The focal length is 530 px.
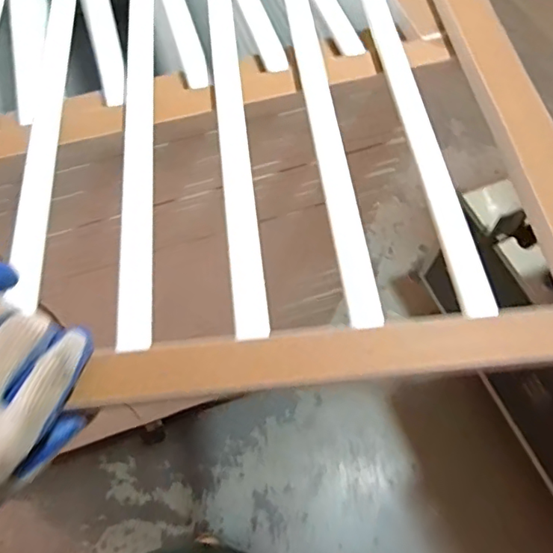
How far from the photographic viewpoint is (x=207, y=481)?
150.0 centimetres

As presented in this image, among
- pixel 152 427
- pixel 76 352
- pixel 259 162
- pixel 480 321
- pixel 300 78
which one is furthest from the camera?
pixel 152 427

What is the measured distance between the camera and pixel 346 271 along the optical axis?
1.080ft

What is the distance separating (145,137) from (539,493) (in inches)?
57.38

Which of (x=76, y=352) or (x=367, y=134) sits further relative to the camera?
(x=367, y=134)

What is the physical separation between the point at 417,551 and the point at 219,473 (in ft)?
1.766

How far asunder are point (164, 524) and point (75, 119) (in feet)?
4.302

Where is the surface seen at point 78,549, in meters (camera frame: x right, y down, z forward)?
(-0.523, 0.702, 1.435)

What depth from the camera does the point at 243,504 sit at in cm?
149.0

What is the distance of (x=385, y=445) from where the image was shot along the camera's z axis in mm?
1536

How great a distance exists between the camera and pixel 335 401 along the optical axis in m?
1.587

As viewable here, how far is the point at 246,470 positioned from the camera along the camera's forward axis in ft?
4.987

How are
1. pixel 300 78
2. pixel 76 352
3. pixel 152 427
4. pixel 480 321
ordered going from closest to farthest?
pixel 76 352 → pixel 480 321 → pixel 300 78 → pixel 152 427

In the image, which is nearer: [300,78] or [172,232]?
[300,78]

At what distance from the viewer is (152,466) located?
58.79 inches

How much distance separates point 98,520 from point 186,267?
115.5 cm

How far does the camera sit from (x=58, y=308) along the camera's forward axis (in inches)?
22.34

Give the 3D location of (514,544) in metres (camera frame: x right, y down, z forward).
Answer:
(0.615, 0.686, 1.485)

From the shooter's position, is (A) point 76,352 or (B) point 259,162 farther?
(B) point 259,162

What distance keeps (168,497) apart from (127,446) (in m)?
0.181

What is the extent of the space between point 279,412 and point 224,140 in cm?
129.8

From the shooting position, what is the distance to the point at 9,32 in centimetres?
44.9

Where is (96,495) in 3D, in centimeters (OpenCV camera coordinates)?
(-49.5, 58.7, 148.5)
